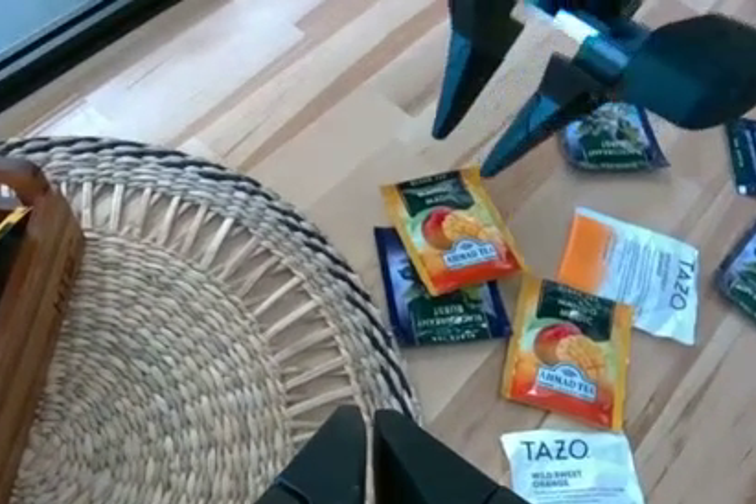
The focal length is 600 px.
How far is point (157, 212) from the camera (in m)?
0.339
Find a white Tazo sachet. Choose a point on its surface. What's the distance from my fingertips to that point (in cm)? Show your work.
Where the fingertips would meet: pixel (377, 439), depth ≈ 11.0 cm
White Tazo sachet: pixel (626, 263), depth ≈ 35.0 cm
Forward = object depth − fingertip depth = 35.0 − 11.0 = 24.0 cm
Right of the fingertips ≈ 16.9 cm
Down from the fingertips ≈ -6.1 cm
Straight-line distance = √(forward² + right² + down²) = √(24.0² + 16.9² + (-6.1)²) = 30.0 cm
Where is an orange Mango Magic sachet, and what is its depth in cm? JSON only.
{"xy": [458, 241], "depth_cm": 34.3}
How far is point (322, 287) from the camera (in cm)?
32.6
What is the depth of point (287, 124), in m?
0.376
